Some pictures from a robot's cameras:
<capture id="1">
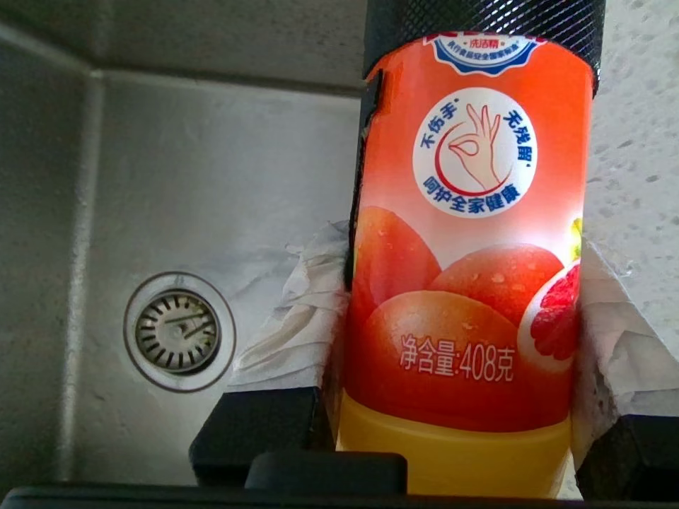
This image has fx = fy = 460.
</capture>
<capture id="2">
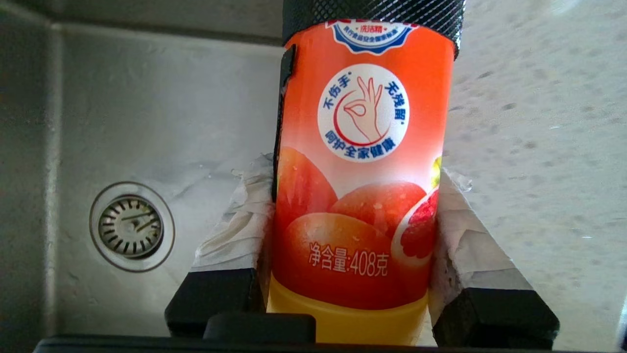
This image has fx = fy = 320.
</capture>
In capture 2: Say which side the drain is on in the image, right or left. Left
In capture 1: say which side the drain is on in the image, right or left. Left
